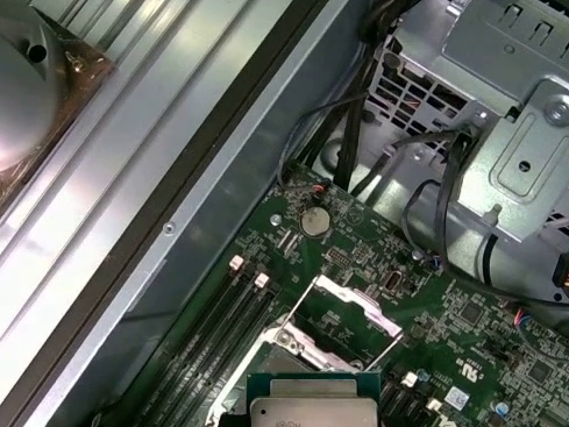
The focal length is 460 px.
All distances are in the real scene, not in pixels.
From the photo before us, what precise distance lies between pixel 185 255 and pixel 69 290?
156 millimetres

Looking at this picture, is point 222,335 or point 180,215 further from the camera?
point 222,335

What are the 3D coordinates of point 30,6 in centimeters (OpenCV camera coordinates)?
(-20.8, -17.0, 38.1)

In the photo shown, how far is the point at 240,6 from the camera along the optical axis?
0.373 metres

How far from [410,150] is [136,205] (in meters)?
0.209

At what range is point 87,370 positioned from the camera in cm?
17.5

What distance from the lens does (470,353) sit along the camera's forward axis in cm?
30.6

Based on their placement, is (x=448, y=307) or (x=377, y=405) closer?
(x=377, y=405)

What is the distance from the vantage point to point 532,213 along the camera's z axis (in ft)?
0.784

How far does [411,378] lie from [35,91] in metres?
0.325

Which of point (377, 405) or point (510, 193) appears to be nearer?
point (377, 405)

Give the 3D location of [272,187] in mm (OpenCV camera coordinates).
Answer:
(-8, -18, 328)

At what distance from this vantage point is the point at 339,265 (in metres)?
0.319

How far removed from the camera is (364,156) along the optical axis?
0.348 metres

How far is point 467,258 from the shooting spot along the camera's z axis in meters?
0.330

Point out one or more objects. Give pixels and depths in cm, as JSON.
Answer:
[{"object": "cpu cover", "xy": [377, 317], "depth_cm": 26.4}]

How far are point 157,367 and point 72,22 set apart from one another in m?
0.283

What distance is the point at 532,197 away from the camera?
0.240 m
